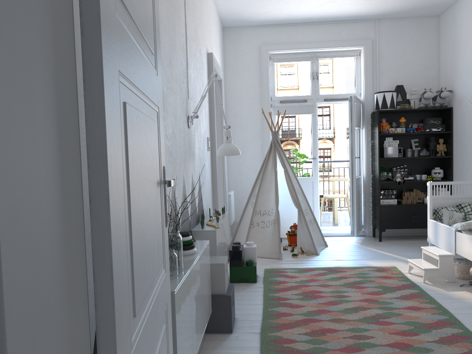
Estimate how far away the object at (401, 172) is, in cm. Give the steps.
Edges: (392, 172), (407, 172)
Real size ≈ 20.0 cm
Apparent size = 407 − 392 = 15 px
Focal length ≈ 410 px
Distance = focal length × real size / apparent size = 410 × 20.0 / 15 = 546.7 cm
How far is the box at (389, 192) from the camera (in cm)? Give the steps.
Edges: (380, 192), (396, 192)
Real size ≈ 21.7 cm
Apparent size = 396 − 380 = 16 px
Distance = focal length × real size / apparent size = 410 × 21.7 / 16 = 556.1 cm
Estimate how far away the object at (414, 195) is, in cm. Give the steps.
Edges: (401, 199), (425, 195)
Real size ≈ 31.7 cm
Apparent size = √((425 − 401)² + (199 − 195)²) = 24 px
Distance = focal length × real size / apparent size = 410 × 31.7 / 24 = 541.5 cm
